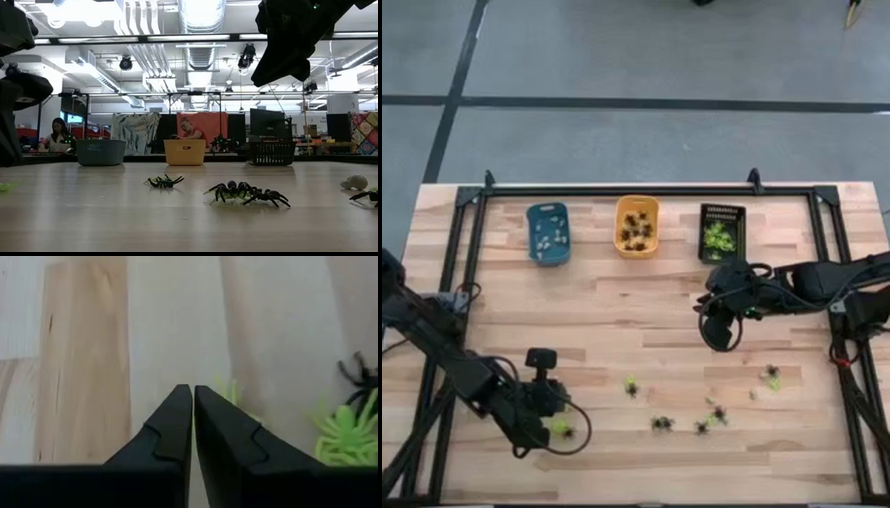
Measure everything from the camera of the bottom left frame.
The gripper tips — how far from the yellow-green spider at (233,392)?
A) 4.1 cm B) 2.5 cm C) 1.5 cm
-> B) 2.5 cm
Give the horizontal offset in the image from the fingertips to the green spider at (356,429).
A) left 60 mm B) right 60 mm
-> B) right 60 mm
